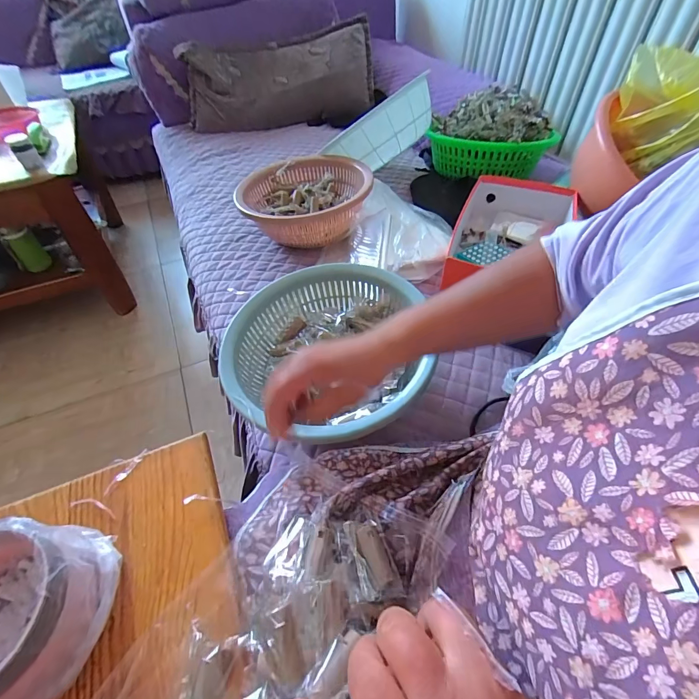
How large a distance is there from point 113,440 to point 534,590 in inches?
44.54

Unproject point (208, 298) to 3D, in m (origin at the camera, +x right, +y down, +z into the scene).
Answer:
(-0.291, -0.105, 0.774)

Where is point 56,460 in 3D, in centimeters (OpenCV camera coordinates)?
(-77.5, 29.1, 99.7)

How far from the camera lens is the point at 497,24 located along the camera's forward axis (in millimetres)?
1314

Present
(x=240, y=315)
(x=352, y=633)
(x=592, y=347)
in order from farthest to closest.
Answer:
(x=240, y=315) > (x=352, y=633) > (x=592, y=347)

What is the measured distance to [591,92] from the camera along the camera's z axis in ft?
3.47

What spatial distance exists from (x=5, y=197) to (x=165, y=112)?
57.6cm

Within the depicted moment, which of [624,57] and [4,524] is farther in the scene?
[624,57]

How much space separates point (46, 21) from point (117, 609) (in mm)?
2619

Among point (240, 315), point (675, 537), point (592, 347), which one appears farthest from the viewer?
point (240, 315)

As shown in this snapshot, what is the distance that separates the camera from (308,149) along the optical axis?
1.16 metres

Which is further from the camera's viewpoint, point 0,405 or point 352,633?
point 0,405

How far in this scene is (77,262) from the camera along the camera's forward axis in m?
1.20

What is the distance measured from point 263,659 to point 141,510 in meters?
0.19

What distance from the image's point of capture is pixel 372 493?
40.3 centimetres

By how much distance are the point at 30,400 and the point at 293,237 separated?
1.00 m

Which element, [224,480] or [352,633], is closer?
[352,633]

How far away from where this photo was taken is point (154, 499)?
1.294 feet

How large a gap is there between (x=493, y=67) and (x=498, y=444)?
1515 millimetres

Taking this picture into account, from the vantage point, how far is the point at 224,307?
735mm

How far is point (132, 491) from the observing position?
15.86 inches

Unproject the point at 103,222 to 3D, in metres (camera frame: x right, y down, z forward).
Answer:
(-0.992, -0.513, 1.505)

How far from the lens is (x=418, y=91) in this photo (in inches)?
32.22
